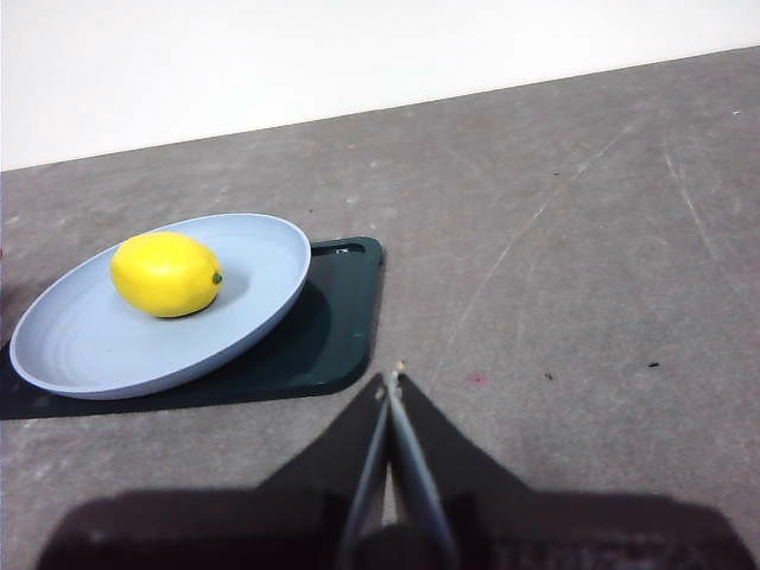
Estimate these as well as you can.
Can the hand, opened 10 centimetres, get around the lemon?
Answer: yes
how far away is the plate from the camera in this shot
Answer: 35.4 centimetres
